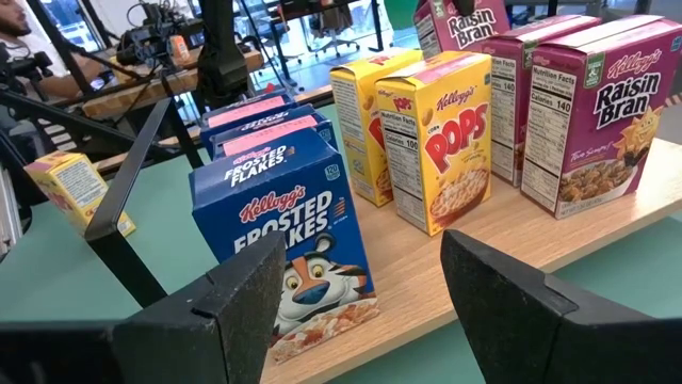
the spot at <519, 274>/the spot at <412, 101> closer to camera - the spot at <519, 274>
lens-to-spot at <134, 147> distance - 18.7cm
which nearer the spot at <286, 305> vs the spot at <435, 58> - the spot at <286, 305>
